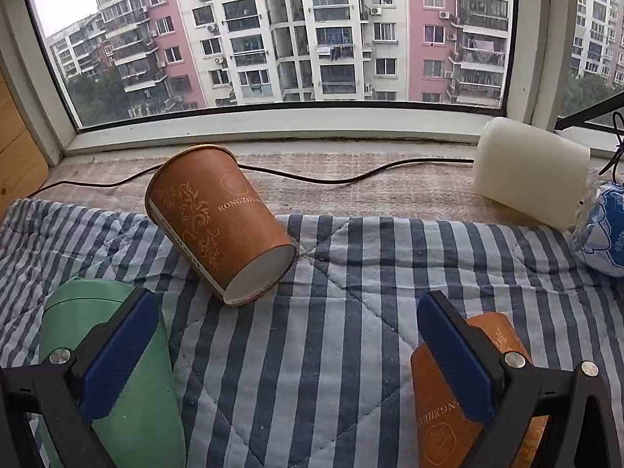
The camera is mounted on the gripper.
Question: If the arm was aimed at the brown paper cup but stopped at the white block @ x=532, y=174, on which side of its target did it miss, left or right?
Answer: Right.

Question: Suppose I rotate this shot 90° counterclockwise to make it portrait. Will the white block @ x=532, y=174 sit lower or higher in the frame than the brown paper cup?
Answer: Higher.

